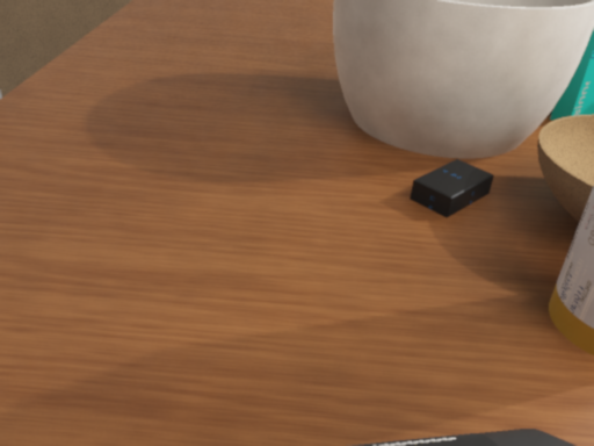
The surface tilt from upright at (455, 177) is 90°.
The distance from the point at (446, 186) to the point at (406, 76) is 91 millimeters.
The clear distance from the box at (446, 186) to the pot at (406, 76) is 25 millimeters.
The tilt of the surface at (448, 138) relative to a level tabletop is 67°.
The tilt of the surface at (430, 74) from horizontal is 83°.
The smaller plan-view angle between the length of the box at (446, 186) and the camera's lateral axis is 44°.
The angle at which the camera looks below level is 33°.
